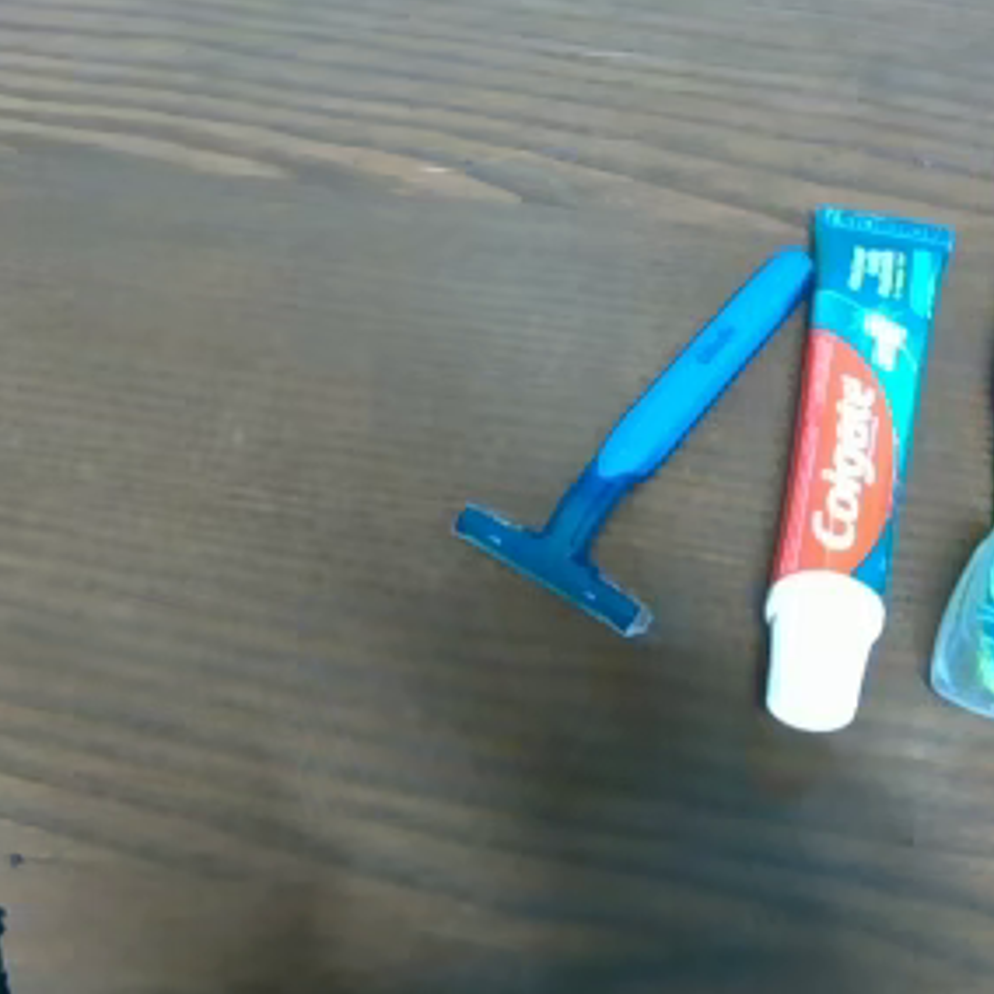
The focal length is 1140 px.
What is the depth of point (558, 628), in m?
0.23
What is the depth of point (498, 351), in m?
0.27
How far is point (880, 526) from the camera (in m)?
0.22
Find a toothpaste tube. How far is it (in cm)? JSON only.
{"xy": [883, 257], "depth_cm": 27.4}
